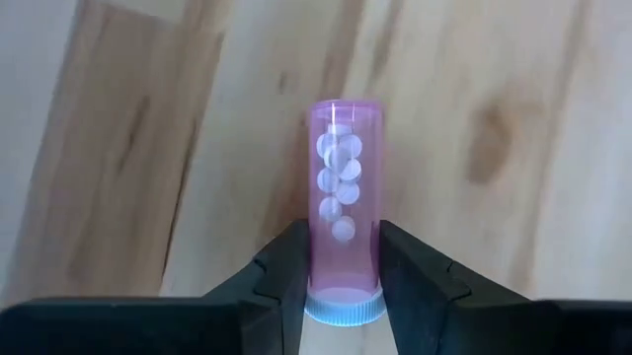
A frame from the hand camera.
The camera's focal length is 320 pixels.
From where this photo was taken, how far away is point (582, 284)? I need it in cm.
14.6 centimetres.
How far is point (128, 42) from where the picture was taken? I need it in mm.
102 millimetres.
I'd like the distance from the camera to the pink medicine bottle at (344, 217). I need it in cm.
9.8 centimetres.
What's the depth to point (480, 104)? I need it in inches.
5.1 inches.
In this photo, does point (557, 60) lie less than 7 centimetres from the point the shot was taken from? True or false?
False.
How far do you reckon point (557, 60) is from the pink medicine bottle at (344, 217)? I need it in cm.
12.2 centimetres.
